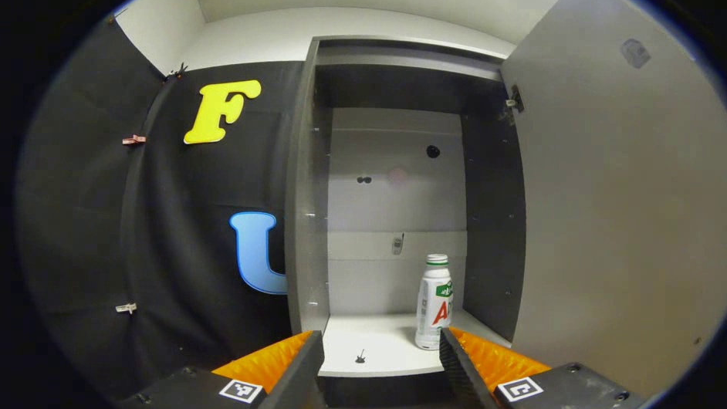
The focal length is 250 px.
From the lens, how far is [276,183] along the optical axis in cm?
74.2

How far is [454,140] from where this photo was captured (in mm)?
626

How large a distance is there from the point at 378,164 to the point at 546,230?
42.8 cm

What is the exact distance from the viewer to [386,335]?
42.5cm

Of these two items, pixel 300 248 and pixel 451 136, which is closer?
pixel 300 248

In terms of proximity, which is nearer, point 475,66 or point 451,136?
point 475,66

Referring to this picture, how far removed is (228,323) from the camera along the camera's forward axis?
0.655 metres

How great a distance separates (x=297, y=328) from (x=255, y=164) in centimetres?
62.5

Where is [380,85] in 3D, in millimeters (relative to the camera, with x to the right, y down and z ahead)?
(31, -284, 461)

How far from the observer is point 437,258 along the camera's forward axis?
1.312 ft

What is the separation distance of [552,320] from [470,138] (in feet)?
1.648

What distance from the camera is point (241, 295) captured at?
0.673 metres

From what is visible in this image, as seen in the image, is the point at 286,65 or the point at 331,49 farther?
the point at 286,65

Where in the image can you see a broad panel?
(620, 189)

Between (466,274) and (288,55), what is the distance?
46.10 inches

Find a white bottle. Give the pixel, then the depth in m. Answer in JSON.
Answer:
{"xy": [434, 302], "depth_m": 0.375}

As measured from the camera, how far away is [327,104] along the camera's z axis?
0.518m

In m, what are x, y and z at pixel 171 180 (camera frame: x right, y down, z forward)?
(-0.692, -0.106, 0.687)

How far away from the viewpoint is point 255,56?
33.37 inches
